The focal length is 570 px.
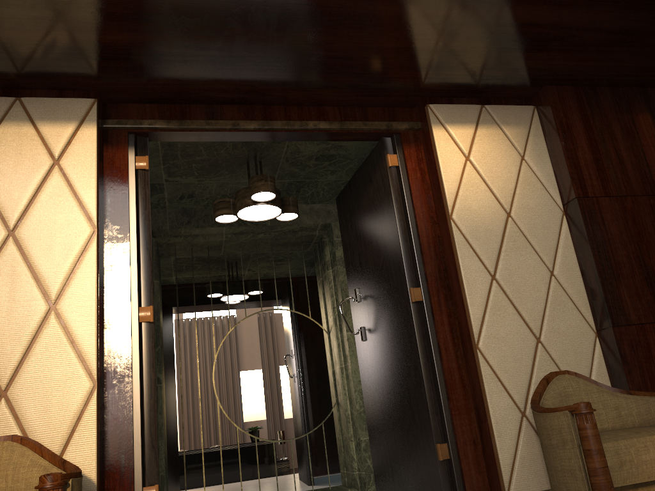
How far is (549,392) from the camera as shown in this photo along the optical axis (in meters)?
2.25

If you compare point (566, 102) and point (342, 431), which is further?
point (342, 431)

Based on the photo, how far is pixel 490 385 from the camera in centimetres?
234

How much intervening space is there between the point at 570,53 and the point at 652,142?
2.25 ft

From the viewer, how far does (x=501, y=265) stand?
2534 millimetres

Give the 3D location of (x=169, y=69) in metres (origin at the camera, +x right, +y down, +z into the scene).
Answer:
(-0.65, -0.73, 2.35)

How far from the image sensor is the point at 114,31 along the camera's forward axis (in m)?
2.09

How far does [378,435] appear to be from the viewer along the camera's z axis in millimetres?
2960

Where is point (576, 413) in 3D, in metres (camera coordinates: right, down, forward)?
(0.82, 0.55, 1.86)

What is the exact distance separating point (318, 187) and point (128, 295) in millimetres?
1911

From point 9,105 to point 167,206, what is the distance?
1.66m

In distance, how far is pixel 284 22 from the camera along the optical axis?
85.1 inches

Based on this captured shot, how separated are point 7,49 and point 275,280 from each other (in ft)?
8.27

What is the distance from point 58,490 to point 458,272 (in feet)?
5.69

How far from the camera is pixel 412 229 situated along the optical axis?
8.77 ft

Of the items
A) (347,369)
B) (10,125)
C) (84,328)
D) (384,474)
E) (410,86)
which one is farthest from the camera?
(347,369)

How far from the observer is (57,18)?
6.56 feet

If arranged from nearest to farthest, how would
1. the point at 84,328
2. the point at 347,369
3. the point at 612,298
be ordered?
the point at 84,328 < the point at 612,298 < the point at 347,369

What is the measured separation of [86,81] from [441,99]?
1635mm

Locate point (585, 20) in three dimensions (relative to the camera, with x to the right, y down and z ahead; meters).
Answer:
(1.08, -0.94, 2.38)

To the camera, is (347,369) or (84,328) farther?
(347,369)

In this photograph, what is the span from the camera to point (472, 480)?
233 centimetres

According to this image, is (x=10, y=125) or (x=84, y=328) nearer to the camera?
(x=84, y=328)
